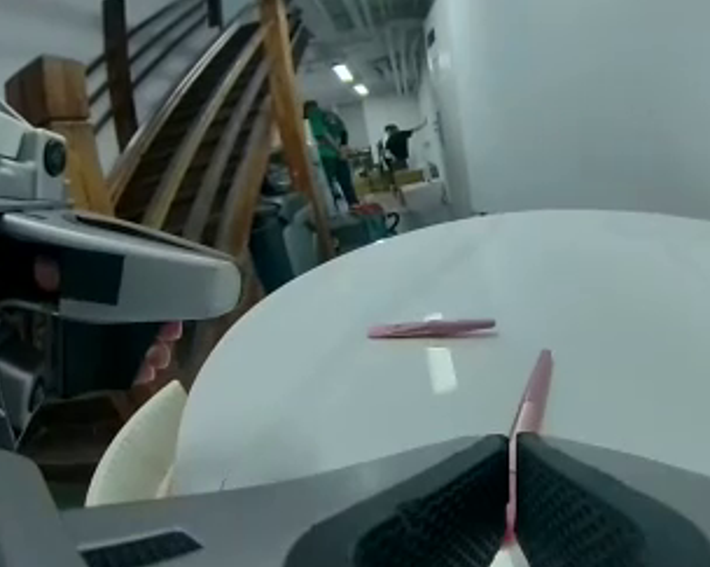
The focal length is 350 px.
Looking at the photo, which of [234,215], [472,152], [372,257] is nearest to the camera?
[372,257]

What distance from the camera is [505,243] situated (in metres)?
0.414

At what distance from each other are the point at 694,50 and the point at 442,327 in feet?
1.735

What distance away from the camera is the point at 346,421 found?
22.0 centimetres

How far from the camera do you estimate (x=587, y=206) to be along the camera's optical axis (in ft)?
2.468

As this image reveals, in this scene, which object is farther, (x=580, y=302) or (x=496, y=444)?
(x=580, y=302)

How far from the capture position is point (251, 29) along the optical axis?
7.628 ft

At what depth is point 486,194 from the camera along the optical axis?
2.092m

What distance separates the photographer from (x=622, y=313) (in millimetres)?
206

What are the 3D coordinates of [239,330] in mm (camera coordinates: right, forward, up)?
(-124, 405, -49)

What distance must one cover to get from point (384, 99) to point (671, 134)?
4.911m

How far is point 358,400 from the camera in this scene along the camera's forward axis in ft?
0.773

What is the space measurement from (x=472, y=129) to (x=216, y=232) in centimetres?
162.4

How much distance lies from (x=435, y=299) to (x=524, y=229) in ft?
0.683

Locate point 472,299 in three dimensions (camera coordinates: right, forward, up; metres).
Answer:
(0.103, 0.306, -0.016)

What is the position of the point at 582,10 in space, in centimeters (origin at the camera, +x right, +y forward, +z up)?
(43.7, 54.0, 62.0)

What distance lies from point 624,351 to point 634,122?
1.854ft

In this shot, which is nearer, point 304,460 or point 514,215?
point 304,460

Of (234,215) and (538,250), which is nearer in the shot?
(538,250)

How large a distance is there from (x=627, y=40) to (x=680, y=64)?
0.160m

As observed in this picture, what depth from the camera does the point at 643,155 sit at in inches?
18.37

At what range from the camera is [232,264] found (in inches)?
6.97

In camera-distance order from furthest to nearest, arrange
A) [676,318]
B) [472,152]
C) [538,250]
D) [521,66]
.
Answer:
[472,152] > [521,66] > [538,250] > [676,318]
